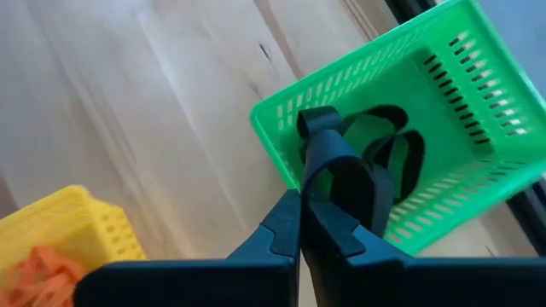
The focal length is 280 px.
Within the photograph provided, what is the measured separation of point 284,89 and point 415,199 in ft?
0.392

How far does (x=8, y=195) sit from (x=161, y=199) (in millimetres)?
108

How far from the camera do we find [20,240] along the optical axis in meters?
0.159

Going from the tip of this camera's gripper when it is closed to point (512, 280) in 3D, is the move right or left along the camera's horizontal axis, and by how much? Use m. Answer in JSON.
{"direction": "right", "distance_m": 0.019}

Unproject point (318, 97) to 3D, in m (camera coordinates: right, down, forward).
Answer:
(0.026, -0.037, 0.180)

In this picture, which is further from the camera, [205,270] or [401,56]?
[401,56]

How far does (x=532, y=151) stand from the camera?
167 mm

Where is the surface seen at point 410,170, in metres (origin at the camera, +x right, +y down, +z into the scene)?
(0.091, 0.012, 0.189)

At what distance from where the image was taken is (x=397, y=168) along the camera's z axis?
191 mm

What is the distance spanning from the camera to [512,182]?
6.07 inches

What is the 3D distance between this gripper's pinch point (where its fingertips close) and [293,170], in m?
0.090

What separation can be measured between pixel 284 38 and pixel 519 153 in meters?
0.179

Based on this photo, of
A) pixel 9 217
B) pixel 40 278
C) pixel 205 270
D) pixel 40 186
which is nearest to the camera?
pixel 205 270

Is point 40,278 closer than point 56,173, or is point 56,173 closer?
point 40,278

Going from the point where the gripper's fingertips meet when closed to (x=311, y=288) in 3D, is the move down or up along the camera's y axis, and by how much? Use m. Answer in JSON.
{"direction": "down", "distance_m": 0.078}

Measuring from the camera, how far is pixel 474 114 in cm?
19.3

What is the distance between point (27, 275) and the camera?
0.174 meters

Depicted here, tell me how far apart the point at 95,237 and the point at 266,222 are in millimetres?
175

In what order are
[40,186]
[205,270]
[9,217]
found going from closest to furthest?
[205,270] → [9,217] → [40,186]

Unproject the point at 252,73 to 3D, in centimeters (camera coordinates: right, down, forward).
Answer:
(-2.0, -6.2, 21.3)

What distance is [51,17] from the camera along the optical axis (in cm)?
21.2

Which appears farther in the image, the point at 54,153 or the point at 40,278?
the point at 54,153

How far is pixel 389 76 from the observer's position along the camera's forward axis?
21.2 centimetres

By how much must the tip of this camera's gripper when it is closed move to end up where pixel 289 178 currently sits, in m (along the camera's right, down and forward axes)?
(-0.004, -0.005, 0.040)

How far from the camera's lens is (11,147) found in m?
0.200

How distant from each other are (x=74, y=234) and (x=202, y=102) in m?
0.126

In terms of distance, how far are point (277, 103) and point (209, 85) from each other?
0.082 meters
